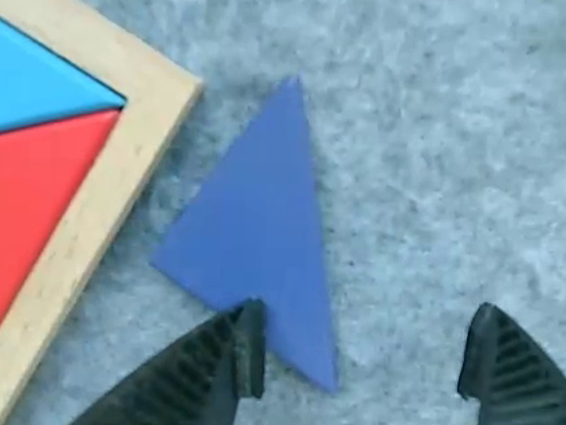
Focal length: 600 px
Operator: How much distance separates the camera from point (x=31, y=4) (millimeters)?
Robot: 111 millimeters
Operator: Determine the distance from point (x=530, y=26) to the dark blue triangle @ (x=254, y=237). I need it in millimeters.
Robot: 68 millimeters
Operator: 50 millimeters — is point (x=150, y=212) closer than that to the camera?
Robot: nope
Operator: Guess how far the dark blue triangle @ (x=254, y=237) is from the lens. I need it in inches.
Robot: 4.8 inches
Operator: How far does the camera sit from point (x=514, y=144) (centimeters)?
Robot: 12.0 centimeters
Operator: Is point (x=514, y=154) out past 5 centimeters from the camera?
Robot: yep
